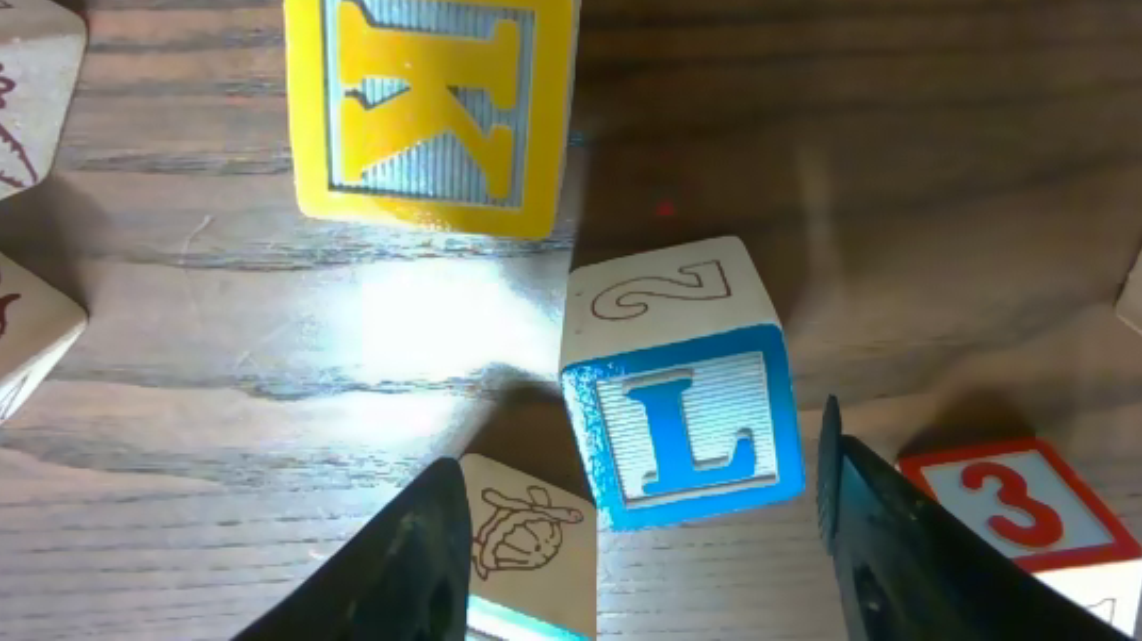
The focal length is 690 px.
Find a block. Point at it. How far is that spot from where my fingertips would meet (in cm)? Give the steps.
Where the fingertips would meet: at (627, 508), depth ≈ 9.5 cm
Block: at (674, 375), depth ≈ 9.1 cm
Forward = object depth − fingertip depth = 9.1 − 9.5 = -0.4 cm
Right of the fingertips ≈ 0.6 cm
Down from the fingertips ≈ -1.9 cm
Distance = √(forward² + right² + down²) = √((-0.4)² + 0.6² + (-1.9)²) = 2.0 cm
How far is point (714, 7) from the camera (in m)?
0.101
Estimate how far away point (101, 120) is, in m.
0.104
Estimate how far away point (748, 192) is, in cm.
11.3
